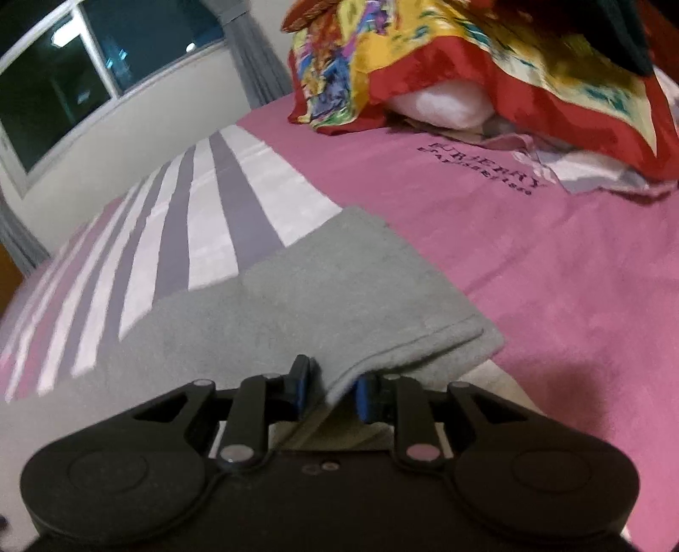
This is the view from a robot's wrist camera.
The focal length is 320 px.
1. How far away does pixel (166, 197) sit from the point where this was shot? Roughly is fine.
24 inches
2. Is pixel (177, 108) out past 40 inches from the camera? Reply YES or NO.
YES
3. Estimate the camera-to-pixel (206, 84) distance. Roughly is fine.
58 inches
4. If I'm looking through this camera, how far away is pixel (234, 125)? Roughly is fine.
39 inches
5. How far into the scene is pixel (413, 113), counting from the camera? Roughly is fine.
14 inches
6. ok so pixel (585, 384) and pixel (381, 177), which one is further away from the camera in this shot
pixel (381, 177)
